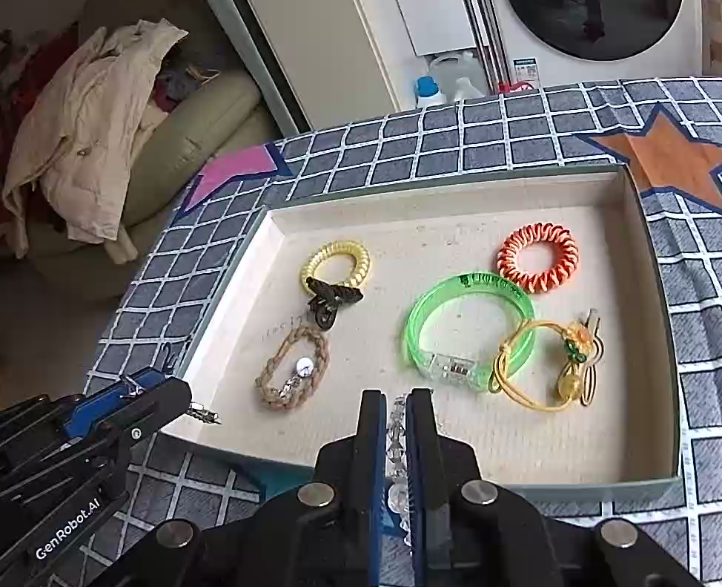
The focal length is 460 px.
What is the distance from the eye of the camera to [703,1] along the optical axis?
783mm

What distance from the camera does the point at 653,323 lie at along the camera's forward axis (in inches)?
8.02

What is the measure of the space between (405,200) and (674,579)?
314 mm

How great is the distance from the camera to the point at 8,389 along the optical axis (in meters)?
1.484

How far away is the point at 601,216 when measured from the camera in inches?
11.08

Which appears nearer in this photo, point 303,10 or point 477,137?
point 477,137

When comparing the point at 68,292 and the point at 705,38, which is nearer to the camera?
the point at 705,38

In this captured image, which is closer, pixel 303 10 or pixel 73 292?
pixel 303 10

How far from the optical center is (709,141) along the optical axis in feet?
0.932

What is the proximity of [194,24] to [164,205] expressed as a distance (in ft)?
1.776

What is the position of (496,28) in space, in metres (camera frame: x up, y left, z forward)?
(0.697, -0.345, 1.015)

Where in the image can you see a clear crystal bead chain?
[396, 451]

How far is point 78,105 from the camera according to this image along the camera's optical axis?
3.112 ft

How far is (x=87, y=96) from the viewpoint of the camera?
0.960 m

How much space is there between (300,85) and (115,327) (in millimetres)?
886

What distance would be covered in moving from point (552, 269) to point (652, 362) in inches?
3.33

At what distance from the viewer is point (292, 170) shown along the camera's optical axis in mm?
483

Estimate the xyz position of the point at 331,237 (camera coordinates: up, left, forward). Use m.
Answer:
(0.046, 0.024, 0.373)
